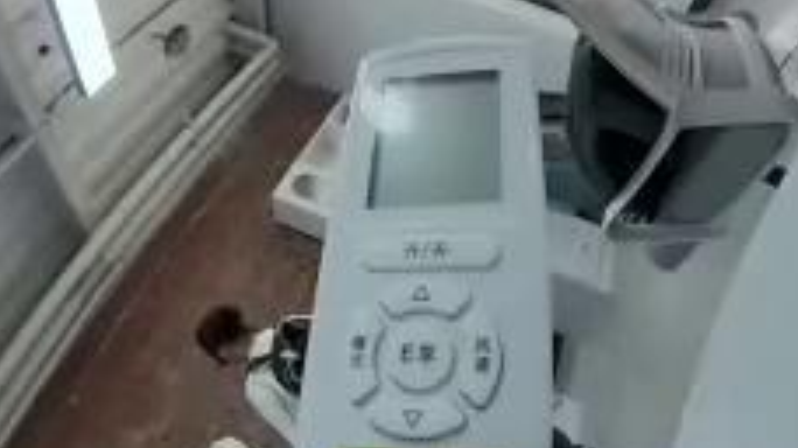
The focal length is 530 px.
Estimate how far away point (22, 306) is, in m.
2.79
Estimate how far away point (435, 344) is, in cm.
9.7
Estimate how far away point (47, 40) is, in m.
2.34
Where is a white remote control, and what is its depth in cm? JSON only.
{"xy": [425, 414], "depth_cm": 9.4}
